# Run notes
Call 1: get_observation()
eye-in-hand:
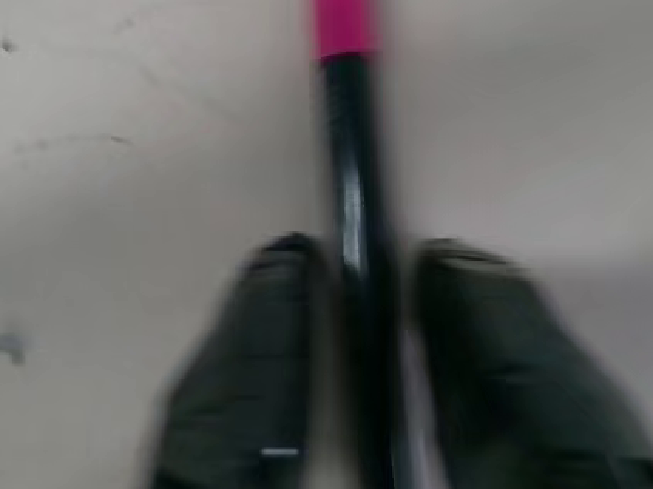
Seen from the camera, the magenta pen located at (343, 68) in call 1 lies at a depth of 10 centimetres.
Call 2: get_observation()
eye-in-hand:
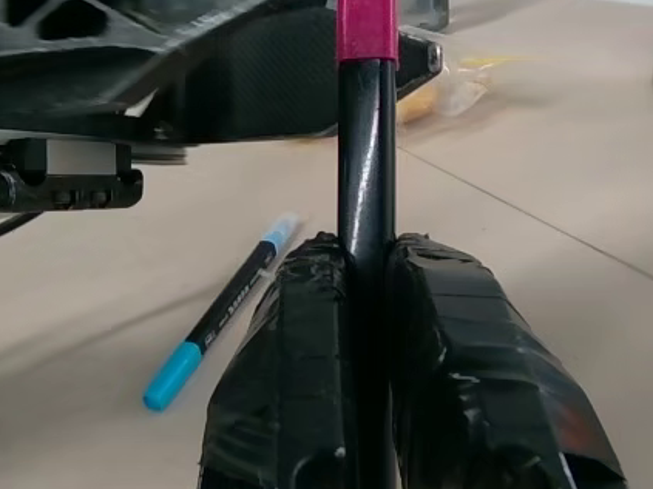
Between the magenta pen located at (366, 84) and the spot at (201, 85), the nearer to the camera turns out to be the magenta pen located at (366, 84).
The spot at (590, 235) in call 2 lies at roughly 30 centimetres from the camera.
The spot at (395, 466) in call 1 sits 9 centimetres from the camera.
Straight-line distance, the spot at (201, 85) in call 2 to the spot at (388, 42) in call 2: 6 centimetres.
